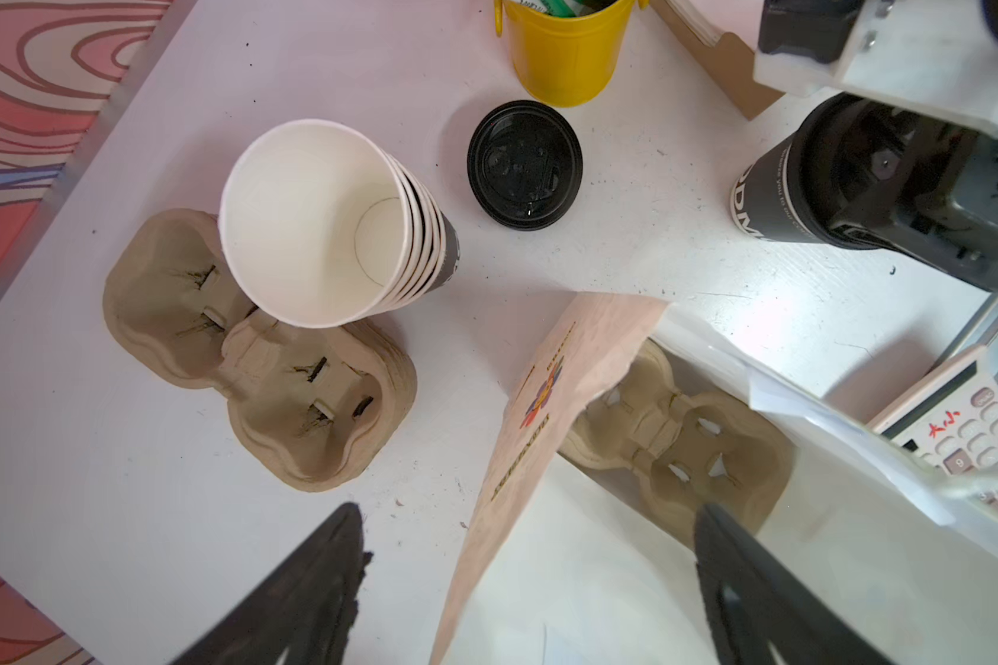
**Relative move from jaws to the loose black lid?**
0.2 cm left; 3.7 cm up; 27.6 cm forward

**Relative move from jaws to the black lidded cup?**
16.5 cm right; 2.9 cm up; 20.5 cm forward

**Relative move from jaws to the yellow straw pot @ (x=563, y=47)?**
2.4 cm right; 11.2 cm up; 25.2 cm forward

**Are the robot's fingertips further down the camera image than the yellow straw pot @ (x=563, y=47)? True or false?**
true

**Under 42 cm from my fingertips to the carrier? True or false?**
true

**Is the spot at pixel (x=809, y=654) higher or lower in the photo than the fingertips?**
lower

